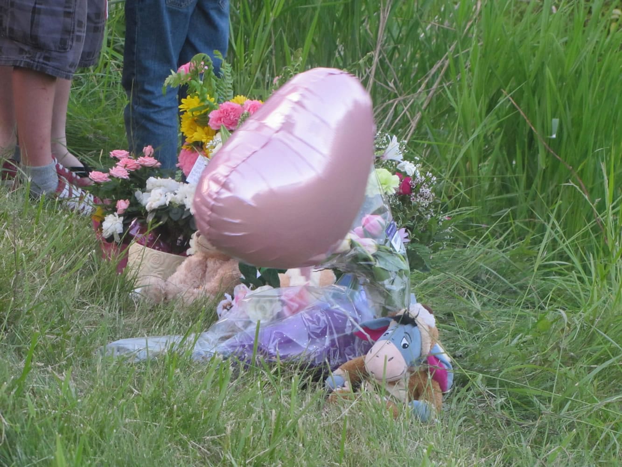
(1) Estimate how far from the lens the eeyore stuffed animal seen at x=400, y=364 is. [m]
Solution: around 1.75 m
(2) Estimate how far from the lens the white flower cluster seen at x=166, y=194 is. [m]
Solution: around 2.09 m
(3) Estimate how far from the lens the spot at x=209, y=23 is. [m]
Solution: around 2.57 m
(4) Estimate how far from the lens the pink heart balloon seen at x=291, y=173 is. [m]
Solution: around 1.40 m
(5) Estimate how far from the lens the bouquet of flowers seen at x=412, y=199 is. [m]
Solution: around 2.17 m
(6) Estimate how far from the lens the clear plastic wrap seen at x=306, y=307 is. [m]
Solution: around 1.91 m
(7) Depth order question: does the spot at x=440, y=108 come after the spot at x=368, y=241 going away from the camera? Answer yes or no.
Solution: yes
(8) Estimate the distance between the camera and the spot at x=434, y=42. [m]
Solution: around 2.99 m
